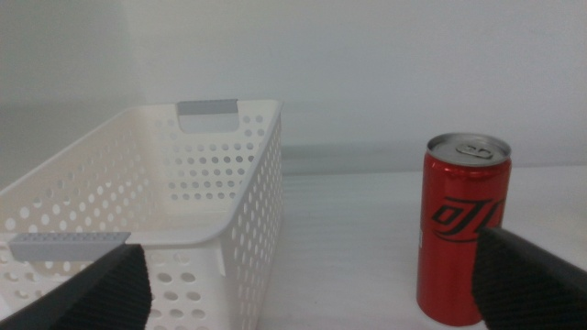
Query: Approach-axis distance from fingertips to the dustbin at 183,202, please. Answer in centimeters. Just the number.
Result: 36.2
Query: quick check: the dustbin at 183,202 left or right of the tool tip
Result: left
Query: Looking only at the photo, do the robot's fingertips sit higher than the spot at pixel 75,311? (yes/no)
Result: Yes.
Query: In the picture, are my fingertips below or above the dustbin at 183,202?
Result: Below.
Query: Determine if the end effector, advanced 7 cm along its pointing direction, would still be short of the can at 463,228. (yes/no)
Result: Yes.
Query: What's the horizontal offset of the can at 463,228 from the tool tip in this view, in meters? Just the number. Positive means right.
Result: 0.113
